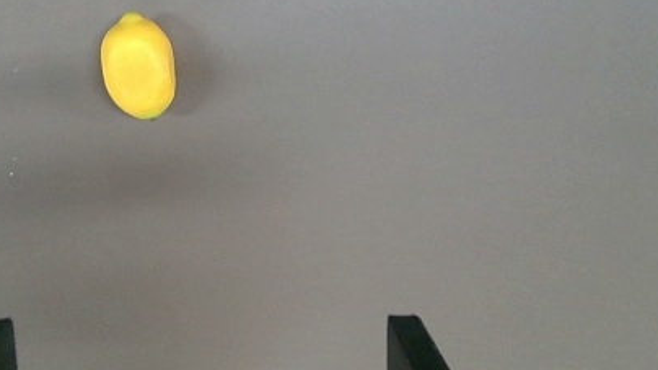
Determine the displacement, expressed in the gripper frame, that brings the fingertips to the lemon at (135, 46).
left: 7.4 cm, up: 6.1 cm and forward: 36.2 cm
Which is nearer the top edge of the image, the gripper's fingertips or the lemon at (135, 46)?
the lemon at (135, 46)
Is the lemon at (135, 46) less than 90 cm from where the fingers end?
yep
